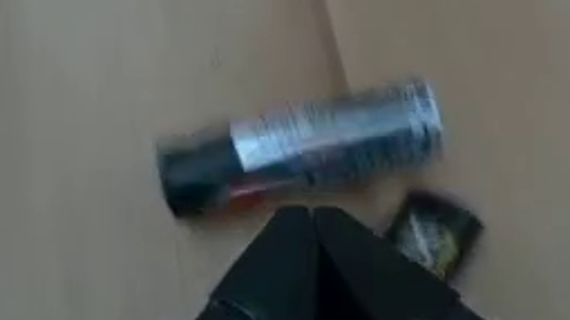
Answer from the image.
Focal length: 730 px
**Question:** camera to the silver Energizer battery distance pls
**Answer:** 5 inches

**Question:** how long the silver Energizer battery is?
**Answer:** 2 inches

